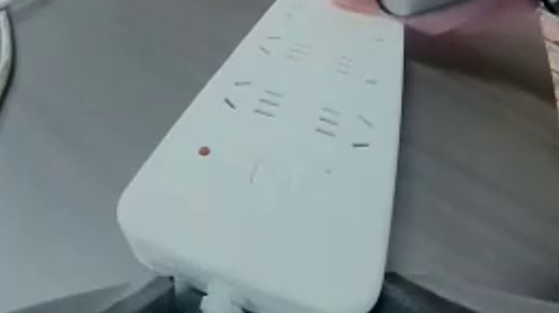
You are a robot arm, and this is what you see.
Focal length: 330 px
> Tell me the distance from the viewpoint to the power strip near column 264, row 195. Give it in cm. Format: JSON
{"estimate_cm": 10}
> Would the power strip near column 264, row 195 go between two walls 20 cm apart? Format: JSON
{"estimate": true}
